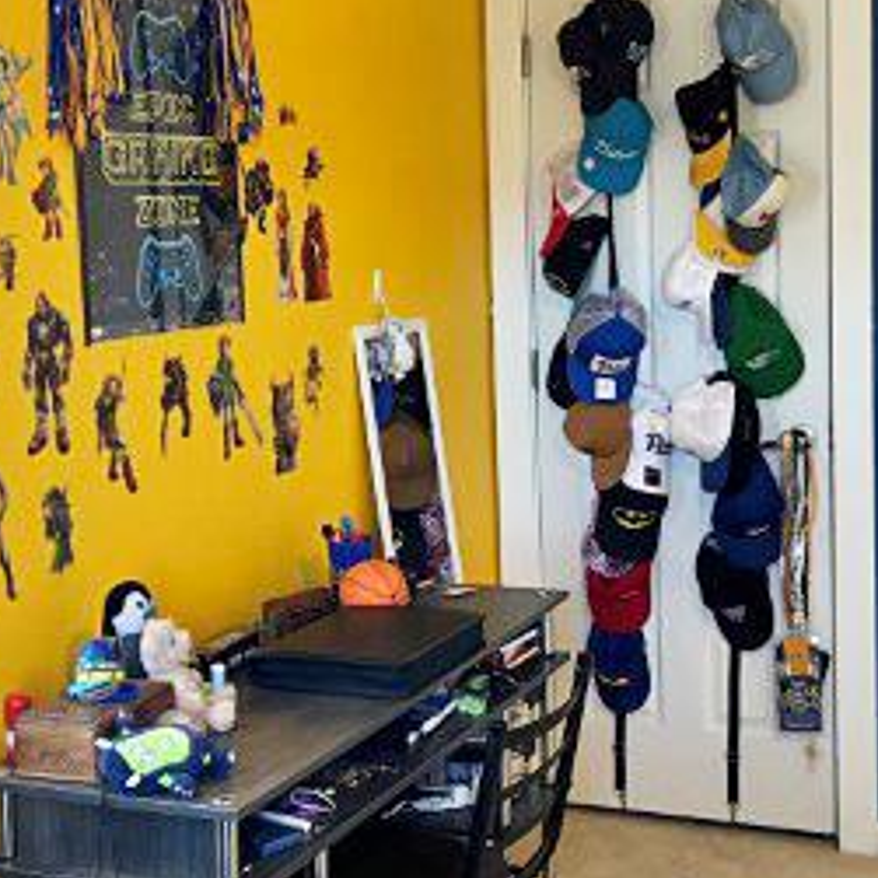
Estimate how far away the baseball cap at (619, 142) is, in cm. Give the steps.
Edge pixels: (620, 97), (620, 198)
Actual size ≈ 24.0 cm
Size in the image = 198 − 97 = 101 px
Focal length ≈ 1720 px
Depth = focal length × actual size ÷ size in the image = 1720 × 24.0 ÷ 101 = 408.7 cm
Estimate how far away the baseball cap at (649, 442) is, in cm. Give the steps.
Edge pixels: (660, 401), (643, 492)
Actual size ≈ 22.6 cm
Size in the image = √((660 − 643)² + (492 − 401)²) = 93 px
Depth = focal length × actual size ÷ size in the image = 1720 × 22.6 ÷ 93 = 418.0 cm
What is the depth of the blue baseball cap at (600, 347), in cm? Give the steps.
Edge pixels: (606, 291), (606, 403)
Actual size ≈ 27.2 cm
Size in the image = 403 − 291 = 112 px
Depth = focal length × actual size ÷ size in the image = 1720 × 27.2 ÷ 112 = 417.7 cm
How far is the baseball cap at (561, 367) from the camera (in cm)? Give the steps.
Edge pixels: (559, 337), (568, 409)
Actual size ≈ 18.0 cm
Size in the image = √((568 − 559)² + (409 − 337)²) = 73 px
Depth = focal length × actual size ÷ size in the image = 1720 × 18.0 ÷ 73 = 424.1 cm
